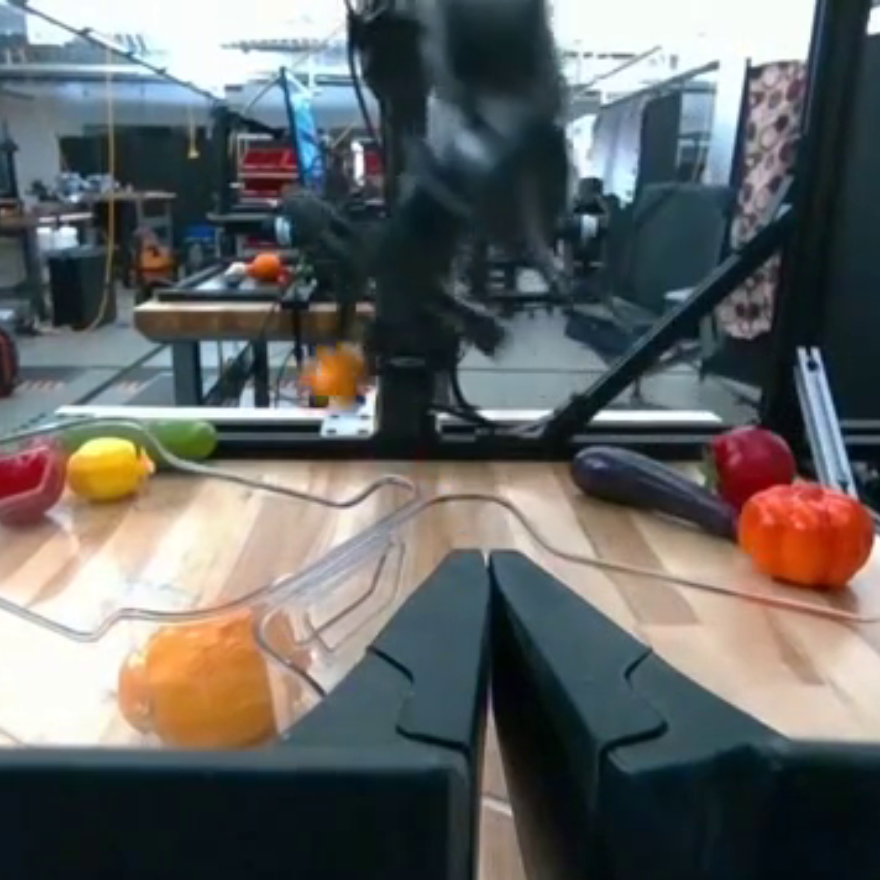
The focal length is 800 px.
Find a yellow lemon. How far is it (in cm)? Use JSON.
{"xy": [105, 473], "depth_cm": 63.0}
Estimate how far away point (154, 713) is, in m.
0.323
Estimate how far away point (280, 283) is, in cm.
192.8
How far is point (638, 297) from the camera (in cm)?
336.5
